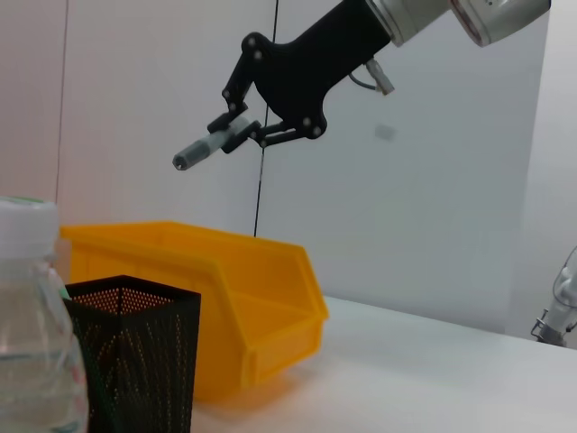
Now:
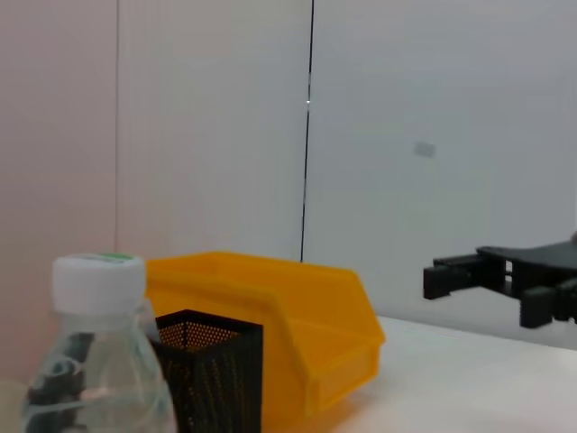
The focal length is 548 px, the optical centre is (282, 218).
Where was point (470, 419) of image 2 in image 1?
[406, 397]
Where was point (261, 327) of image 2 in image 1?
[198, 295]
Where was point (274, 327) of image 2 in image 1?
[214, 297]
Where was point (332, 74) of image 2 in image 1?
hidden
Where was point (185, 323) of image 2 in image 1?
[120, 289]
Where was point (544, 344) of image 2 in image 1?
[484, 329]
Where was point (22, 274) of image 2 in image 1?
out of view
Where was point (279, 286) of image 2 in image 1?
[226, 259]
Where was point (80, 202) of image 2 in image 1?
[18, 159]
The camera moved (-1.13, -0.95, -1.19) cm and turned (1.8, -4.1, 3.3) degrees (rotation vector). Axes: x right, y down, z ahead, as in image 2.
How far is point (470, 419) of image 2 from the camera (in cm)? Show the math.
In image 1: (406, 397)
Lens distortion: small
With the camera's turn undone = (406, 397) rotated by (-1.8, 4.1, -3.3) degrees = (461, 411)
Shift in x = 461 - 470 = -9 px, too small to triangulate
Estimated depth ≈ 49.2 cm
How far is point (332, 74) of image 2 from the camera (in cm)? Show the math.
In image 1: hidden, so can't triangulate
Estimated depth ≈ 87.7 cm
